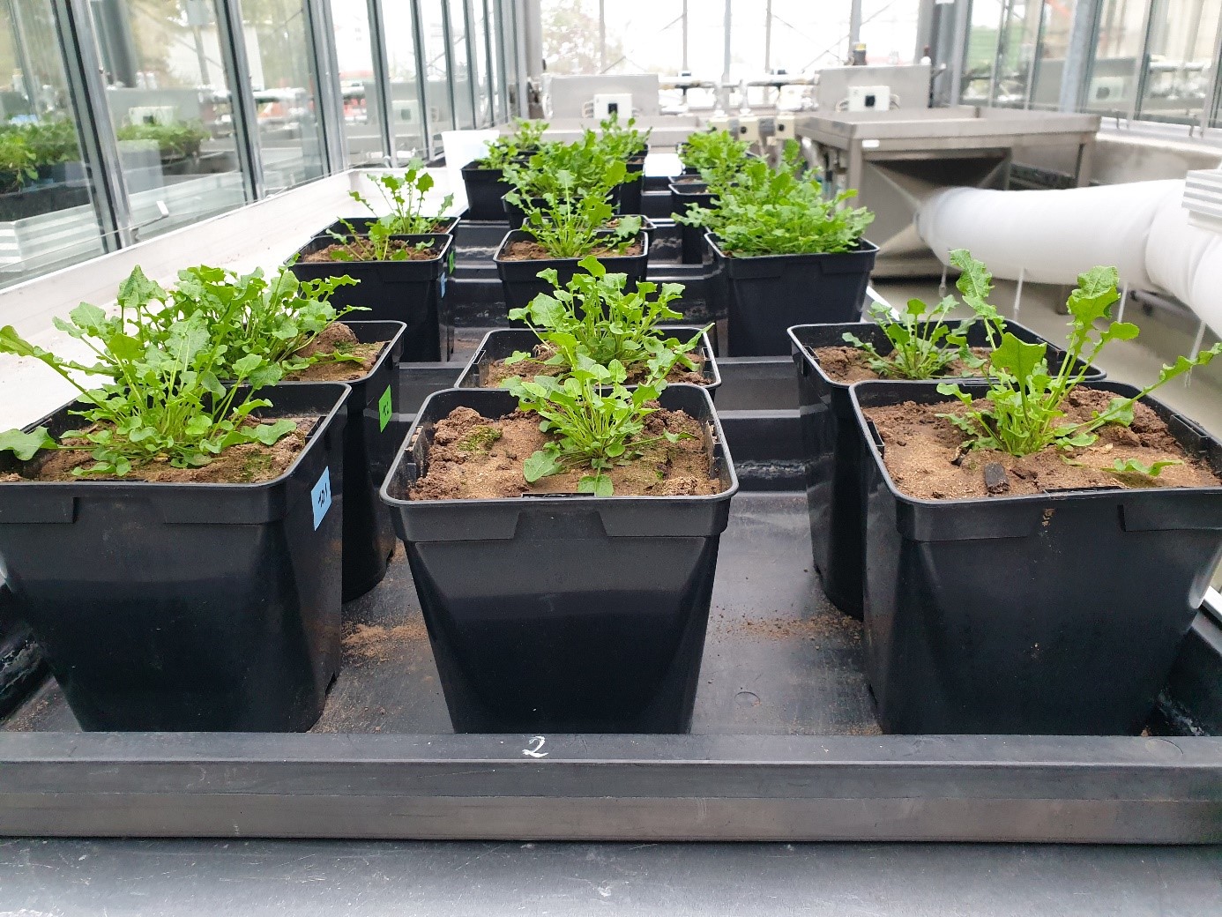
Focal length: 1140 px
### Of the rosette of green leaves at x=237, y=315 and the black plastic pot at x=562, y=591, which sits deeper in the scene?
the rosette of green leaves

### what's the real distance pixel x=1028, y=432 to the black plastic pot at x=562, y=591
roughly 28.1 cm

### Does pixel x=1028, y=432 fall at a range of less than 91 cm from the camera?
yep

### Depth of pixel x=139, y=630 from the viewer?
roughly 62.2 cm

